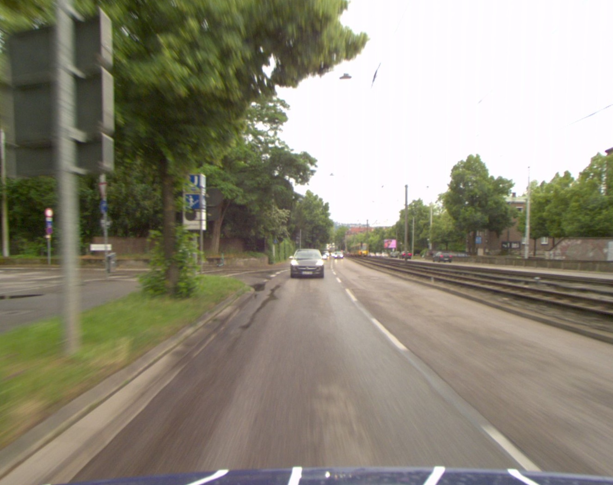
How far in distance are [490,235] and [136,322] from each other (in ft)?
228

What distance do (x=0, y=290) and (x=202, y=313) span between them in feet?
38.2

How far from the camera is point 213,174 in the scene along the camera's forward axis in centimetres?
2894

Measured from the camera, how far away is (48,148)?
4993mm

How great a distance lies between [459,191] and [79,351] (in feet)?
219

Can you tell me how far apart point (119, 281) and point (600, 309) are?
58.5 ft

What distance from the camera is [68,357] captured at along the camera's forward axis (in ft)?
16.3

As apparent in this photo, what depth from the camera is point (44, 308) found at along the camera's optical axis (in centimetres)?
1070

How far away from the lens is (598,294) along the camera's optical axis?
13393 mm

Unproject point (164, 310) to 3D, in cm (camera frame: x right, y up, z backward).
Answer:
(-319, -153, -926)

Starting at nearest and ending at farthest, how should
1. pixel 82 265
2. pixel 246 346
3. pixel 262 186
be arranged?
1. pixel 246 346
2. pixel 82 265
3. pixel 262 186

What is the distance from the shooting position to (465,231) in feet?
249

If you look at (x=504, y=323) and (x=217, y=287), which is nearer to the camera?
(x=504, y=323)

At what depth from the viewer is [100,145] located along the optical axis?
199 inches

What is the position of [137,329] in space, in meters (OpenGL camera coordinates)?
(-2.98, -1.52, -7.24)

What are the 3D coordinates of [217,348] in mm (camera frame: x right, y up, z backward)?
(-1593, -1874, -7345)

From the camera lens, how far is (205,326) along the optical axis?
8382 millimetres

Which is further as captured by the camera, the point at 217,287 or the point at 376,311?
the point at 217,287

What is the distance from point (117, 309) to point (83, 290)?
6.81 m

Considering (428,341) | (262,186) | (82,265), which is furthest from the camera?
(262,186)

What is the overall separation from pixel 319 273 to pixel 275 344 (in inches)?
564

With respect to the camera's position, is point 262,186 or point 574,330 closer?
point 574,330

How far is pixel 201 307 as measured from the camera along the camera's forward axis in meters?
8.84
